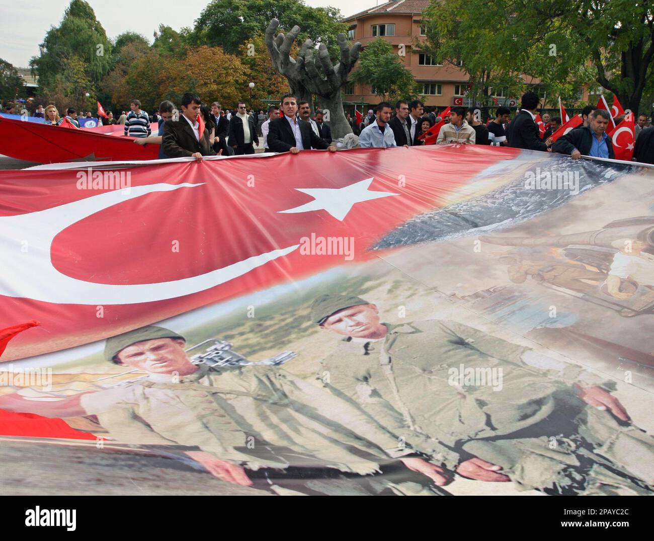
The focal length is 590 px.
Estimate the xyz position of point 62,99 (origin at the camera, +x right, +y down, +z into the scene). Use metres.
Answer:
(-22.89, -14.77, 50.88)

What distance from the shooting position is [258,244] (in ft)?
16.4

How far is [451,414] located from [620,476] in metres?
0.90

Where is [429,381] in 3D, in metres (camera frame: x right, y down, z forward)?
(0.64, 0.69, 3.65)

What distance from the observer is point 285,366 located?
12.4 feet

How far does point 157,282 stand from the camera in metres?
4.60

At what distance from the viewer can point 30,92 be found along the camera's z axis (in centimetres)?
7925

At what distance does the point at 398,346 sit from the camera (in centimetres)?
393

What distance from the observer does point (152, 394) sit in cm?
356

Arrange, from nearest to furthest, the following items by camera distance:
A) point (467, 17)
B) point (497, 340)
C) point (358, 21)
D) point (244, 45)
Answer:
point (497, 340)
point (467, 17)
point (244, 45)
point (358, 21)

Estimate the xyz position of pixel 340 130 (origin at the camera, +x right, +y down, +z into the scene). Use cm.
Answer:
(41, -414, 1739)

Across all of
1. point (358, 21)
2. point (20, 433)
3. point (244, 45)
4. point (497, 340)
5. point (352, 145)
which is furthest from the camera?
point (358, 21)

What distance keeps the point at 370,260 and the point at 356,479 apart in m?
2.29

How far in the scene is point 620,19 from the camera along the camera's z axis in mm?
14305

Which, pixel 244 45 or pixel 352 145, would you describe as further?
pixel 244 45

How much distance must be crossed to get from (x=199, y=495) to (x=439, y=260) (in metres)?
2.89

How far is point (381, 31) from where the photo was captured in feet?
210

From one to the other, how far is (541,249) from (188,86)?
41.6 meters

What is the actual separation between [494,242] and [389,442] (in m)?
2.51

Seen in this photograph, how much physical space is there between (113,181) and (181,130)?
1318 millimetres

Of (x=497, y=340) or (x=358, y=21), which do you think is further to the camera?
(x=358, y=21)

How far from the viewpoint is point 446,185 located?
6055mm
